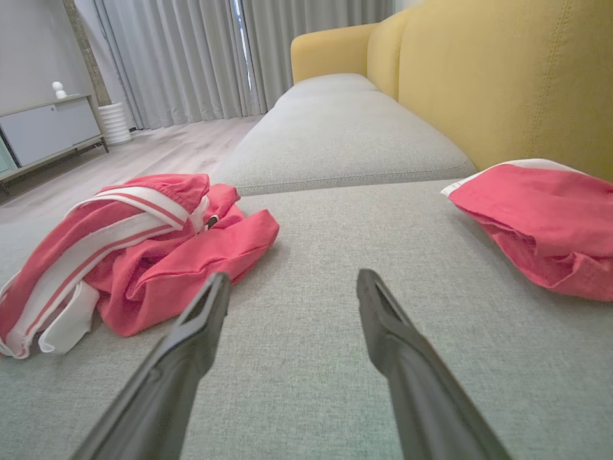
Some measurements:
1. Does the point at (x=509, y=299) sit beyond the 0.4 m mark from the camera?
No.
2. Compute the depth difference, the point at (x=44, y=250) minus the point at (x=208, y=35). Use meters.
-3.09 m.
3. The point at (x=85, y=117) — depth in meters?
2.54 m.
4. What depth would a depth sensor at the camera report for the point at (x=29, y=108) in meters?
2.01 m.
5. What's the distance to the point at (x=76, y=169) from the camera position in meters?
2.35 m.
